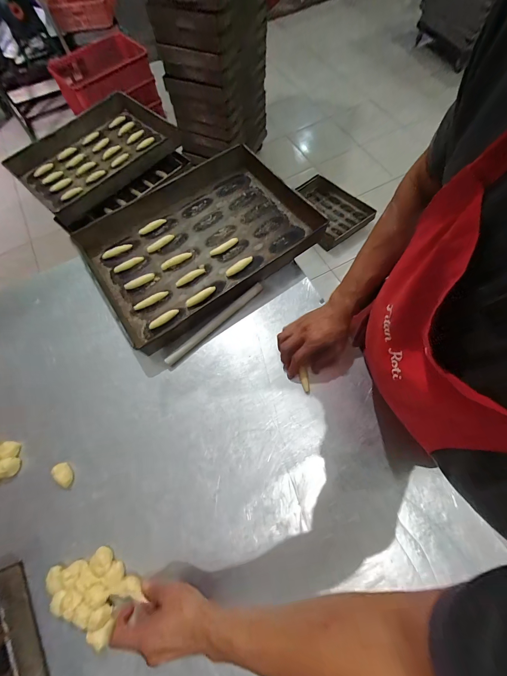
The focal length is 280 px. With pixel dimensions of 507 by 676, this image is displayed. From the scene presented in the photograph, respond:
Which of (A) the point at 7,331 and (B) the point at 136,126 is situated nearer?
(A) the point at 7,331

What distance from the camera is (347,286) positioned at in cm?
51.6

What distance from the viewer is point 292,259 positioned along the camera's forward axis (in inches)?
26.23

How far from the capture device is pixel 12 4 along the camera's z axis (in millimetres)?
1665

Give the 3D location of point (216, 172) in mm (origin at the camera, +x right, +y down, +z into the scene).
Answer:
(-100, -450, 748)

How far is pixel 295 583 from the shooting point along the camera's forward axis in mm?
435

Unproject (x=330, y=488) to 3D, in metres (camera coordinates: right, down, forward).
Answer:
(0.139, 0.272, 0.498)

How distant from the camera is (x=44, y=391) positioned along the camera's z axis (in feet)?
2.02

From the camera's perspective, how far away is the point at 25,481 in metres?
0.52

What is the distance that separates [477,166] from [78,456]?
701mm

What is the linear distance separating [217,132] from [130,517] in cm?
186.6

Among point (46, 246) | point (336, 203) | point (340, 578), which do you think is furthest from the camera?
point (336, 203)

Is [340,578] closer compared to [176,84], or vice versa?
[340,578]

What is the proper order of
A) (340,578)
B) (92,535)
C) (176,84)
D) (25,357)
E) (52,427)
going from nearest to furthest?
(340,578)
(92,535)
(52,427)
(25,357)
(176,84)

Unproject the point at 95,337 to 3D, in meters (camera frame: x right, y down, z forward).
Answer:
(-0.357, -0.001, 0.625)

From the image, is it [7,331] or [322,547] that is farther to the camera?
[7,331]

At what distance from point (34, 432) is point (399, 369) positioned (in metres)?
0.69

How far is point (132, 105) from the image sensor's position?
0.99 meters

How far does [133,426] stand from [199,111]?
173.7cm

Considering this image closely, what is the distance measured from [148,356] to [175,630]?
434 millimetres

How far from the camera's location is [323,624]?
29.7cm

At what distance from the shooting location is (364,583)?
0.43m

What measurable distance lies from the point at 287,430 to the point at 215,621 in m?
0.28
